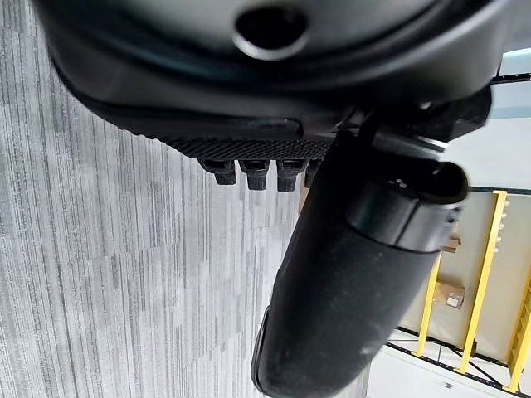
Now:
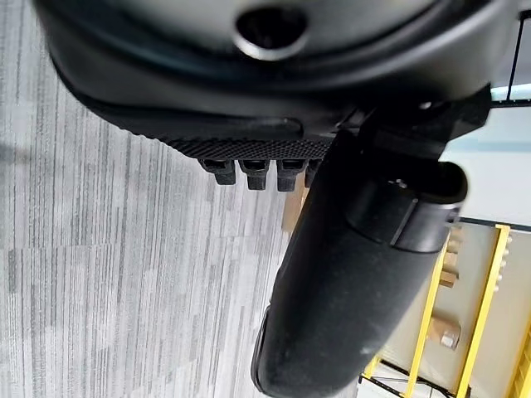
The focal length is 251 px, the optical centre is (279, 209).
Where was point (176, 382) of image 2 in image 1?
[228, 350]
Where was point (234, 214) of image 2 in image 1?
[260, 208]
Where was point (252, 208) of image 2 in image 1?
[274, 201]
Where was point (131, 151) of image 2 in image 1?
[185, 167]
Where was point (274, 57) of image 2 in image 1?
on the gripper
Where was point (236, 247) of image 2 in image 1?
[264, 236]
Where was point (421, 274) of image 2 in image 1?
on the gripper
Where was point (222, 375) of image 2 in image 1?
hidden
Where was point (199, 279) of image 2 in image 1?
[239, 265]
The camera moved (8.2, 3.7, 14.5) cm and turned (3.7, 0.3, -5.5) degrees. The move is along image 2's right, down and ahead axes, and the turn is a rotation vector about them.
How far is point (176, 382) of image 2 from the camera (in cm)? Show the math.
Match in image 1: (228, 350)
Lens distortion: small
With the camera's turn undone = (228, 350) rotated by (-3.7, -0.3, 5.5) degrees = (210, 366)
Disparity in x = 210 − 176 = 34 px
Pixels from centre = 210 − 279 = -69 px
Depth = (focal length × move right − pixels from centre × move ahead) ÷ disparity = (251 × 8.2 − (-69) × 14.5) ÷ 34 = (2058.2 − (-1000.5)) ÷ 34 = 3058.7 ÷ 34 = 90.0 cm
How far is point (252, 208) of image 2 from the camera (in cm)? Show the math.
Match in image 1: (274, 201)
Lens distortion: small
With the camera's turn undone = (274, 201) rotated by (-3.7, -0.3, 5.5) degrees = (273, 217)
Disparity in x = 273 − 252 = 21 px
Pixels from centre = 273 − 279 = -6 px
Depth = (focal length × move right − pixels from centre × move ahead) ÷ disparity = (251 × 8.2 − (-6) × 14.5) ÷ 21 = (2058.2 − (-87)) ÷ 21 = 2145.2 ÷ 21 = 102.2 cm
